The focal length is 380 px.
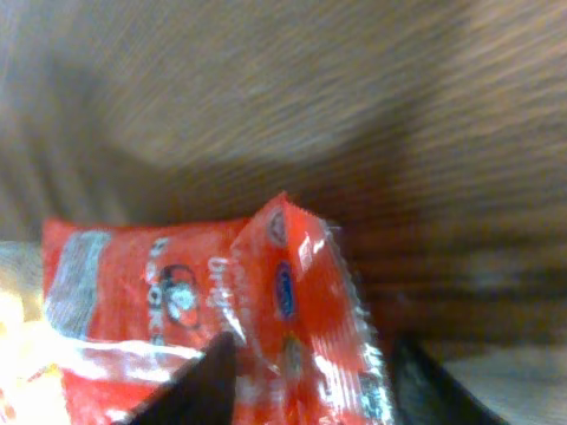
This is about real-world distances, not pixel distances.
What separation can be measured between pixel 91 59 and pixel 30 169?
0.143 meters

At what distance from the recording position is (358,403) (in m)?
0.082

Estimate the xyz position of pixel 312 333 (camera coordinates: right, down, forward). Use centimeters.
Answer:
(0.7, 2.7, 8.6)

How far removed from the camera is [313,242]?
8.7 cm

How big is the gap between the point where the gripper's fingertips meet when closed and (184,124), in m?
0.080

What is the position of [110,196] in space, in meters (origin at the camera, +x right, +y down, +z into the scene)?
(-0.080, -0.008, 0.185)

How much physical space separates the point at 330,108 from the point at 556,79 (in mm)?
43

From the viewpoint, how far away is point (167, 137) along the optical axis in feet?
0.442

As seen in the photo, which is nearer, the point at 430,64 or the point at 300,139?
the point at 430,64

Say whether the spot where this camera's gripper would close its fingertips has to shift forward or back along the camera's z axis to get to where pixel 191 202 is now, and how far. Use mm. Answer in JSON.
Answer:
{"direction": "forward", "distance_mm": 43}

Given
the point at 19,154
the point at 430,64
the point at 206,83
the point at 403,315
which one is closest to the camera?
the point at 430,64

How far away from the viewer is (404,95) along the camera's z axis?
72mm

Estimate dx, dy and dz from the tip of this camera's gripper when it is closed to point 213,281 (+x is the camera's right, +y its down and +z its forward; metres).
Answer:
(-0.026, -0.017, 0.006)

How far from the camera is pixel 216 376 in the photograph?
0.237ft

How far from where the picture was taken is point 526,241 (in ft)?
0.213

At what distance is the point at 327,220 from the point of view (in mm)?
96

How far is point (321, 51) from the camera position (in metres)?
0.081

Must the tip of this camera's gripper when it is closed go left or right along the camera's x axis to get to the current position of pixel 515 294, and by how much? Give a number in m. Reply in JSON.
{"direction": "right", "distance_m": 0.036}

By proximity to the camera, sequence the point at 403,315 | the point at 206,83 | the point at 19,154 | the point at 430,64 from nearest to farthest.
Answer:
1. the point at 430,64
2. the point at 403,315
3. the point at 206,83
4. the point at 19,154

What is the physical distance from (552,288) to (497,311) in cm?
1.2

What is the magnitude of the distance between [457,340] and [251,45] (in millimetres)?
84

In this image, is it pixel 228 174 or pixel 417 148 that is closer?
pixel 417 148

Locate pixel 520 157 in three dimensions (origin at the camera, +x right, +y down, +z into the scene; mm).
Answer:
(40, -9, 61)

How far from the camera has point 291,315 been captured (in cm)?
8.8

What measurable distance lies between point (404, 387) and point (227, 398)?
36 mm

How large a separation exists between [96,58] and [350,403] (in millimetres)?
148

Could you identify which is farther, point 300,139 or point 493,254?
point 300,139
